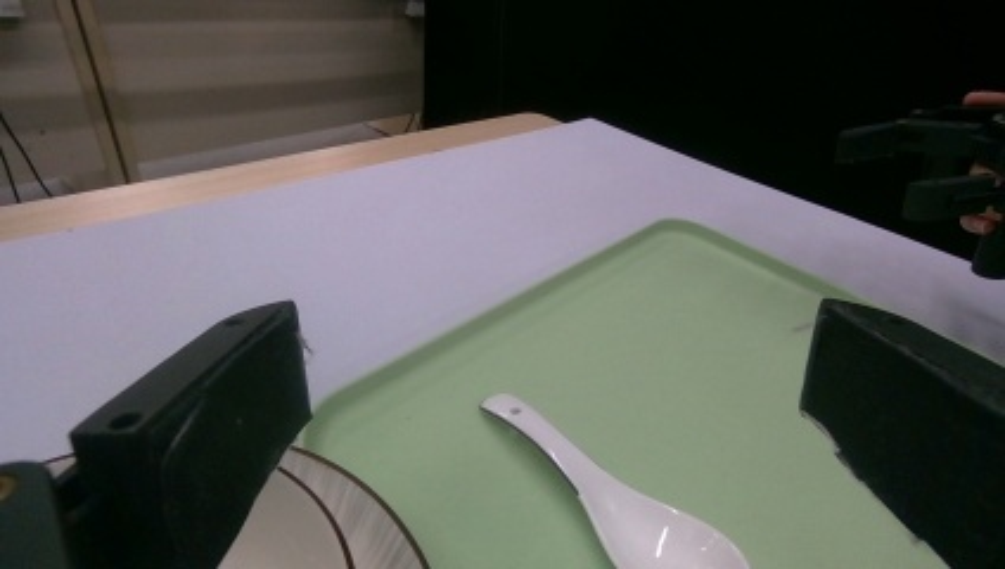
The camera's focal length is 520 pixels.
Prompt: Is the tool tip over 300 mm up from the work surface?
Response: nope

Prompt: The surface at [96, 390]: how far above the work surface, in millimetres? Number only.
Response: 0

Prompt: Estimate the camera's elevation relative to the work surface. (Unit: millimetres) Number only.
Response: 197

